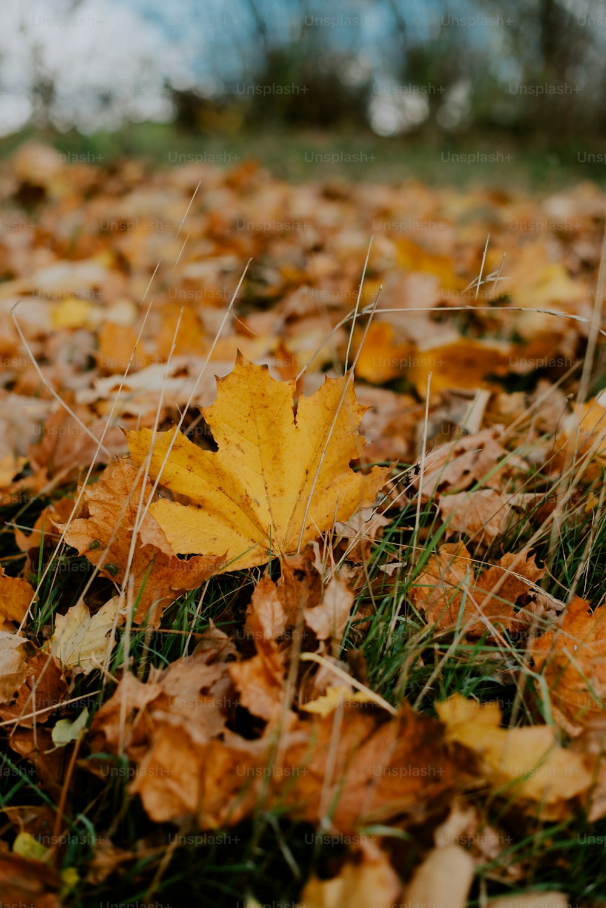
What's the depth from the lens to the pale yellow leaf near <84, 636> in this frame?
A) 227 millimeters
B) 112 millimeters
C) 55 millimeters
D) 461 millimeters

D) 461 millimeters

